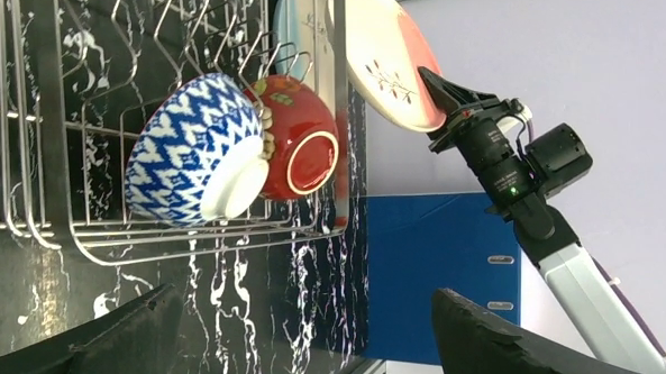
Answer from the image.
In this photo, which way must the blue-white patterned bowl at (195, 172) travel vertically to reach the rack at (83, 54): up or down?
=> up
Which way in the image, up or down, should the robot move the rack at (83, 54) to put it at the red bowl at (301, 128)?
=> down
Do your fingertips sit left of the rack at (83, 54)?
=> No
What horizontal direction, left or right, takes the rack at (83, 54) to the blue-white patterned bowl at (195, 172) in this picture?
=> right
